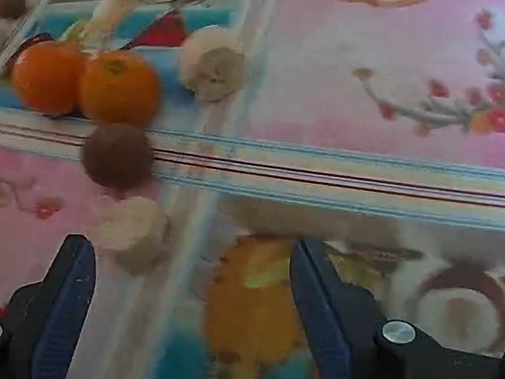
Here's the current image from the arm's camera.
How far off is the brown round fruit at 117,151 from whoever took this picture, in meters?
about 0.16 meters

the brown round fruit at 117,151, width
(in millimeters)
about 26 millimeters

